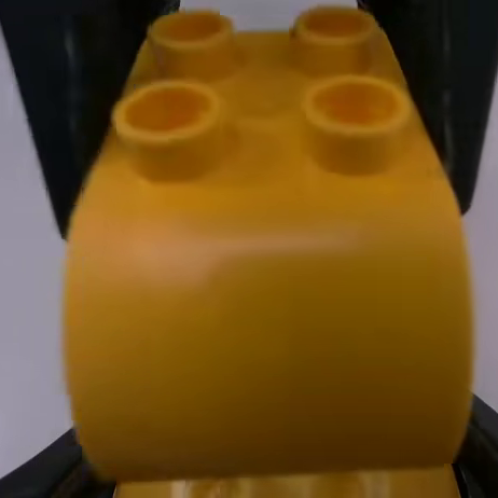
[request] How far across, left or right, is the yellow curved block at pixel 268,346 from the jaws in centimeters? Leave out the unit. Positive means right.
[reply] -0.2
[request] What is the distance between the camera and the yellow curved block at pixel 268,346 in centimeters? Leave out the unit.
[reply] 3.6
[request] To get the yellow curved block at pixel 268,346 straight ahead of the gripper, up or down in its camera view?
[reply] up
